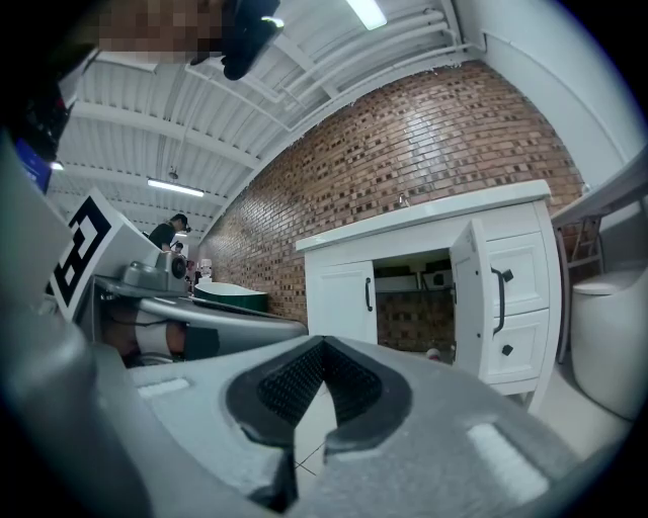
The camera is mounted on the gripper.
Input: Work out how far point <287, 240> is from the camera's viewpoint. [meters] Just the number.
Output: 1.65
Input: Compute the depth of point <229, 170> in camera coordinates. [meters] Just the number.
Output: 2.71
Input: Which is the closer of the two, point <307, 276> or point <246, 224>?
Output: point <307, 276>
